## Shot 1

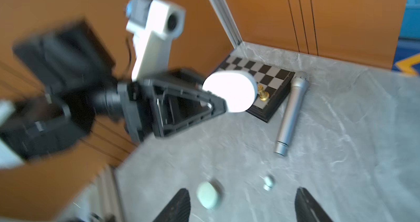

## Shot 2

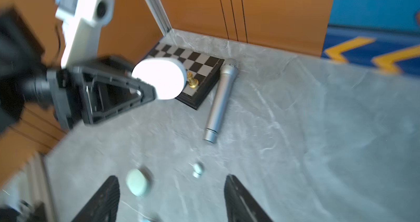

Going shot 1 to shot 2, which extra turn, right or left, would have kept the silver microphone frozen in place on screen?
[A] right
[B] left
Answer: B
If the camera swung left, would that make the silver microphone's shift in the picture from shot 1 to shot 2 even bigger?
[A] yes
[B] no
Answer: B
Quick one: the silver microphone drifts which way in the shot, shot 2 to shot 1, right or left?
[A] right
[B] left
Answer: A
